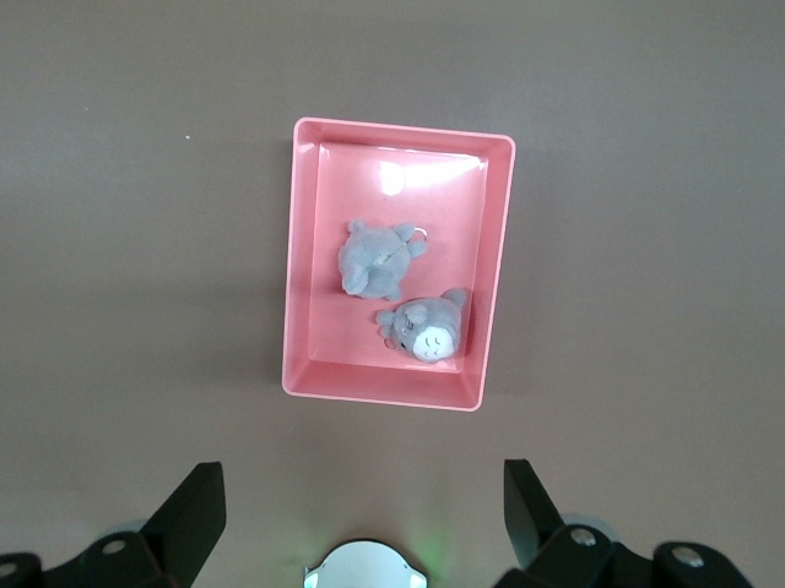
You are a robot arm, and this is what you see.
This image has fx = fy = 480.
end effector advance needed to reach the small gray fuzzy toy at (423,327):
42 centimetres.
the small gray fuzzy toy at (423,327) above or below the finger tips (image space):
Above.
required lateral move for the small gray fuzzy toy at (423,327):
Right.
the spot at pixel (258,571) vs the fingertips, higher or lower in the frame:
Lower.
